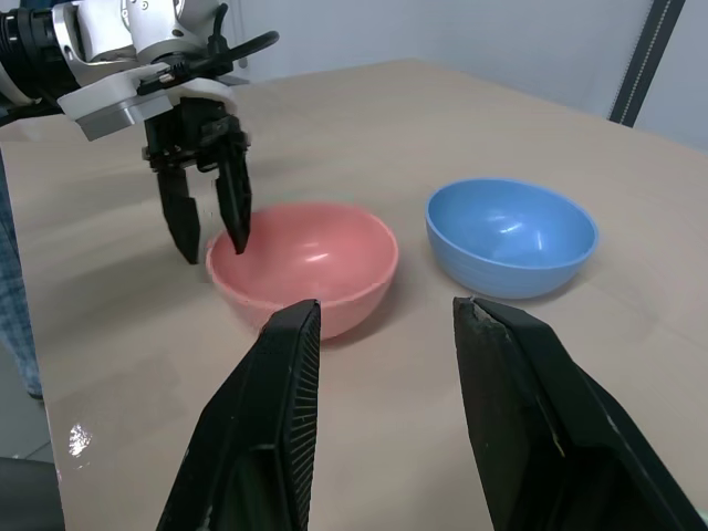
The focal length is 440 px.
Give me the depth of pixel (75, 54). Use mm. around 257 mm
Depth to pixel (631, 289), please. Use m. around 0.339 m
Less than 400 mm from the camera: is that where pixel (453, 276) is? yep
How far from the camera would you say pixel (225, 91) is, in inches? around 10.5 in
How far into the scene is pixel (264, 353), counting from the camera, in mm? around 72 mm
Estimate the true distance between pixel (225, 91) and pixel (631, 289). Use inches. around 13.0 in
